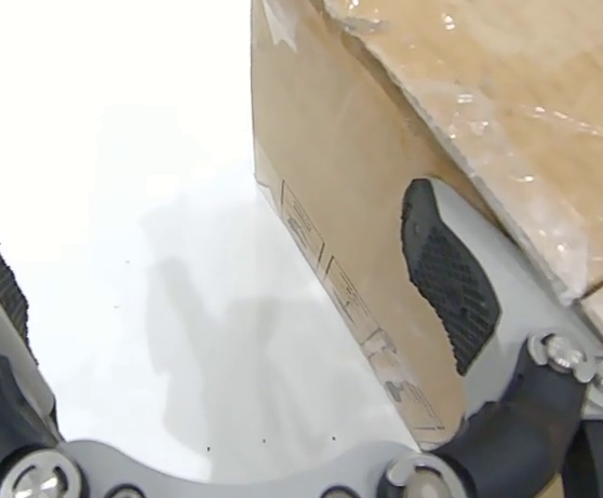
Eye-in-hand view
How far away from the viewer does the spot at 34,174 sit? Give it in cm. The camera is 27.1 cm from the spot at 34,174.
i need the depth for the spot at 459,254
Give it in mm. 113 mm or so.
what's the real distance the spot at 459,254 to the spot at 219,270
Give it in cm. The distance is about 16.7 cm.
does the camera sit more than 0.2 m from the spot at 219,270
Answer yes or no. Yes.
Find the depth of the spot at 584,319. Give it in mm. Close to 104 mm.
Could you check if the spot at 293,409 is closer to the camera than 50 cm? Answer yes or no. Yes.
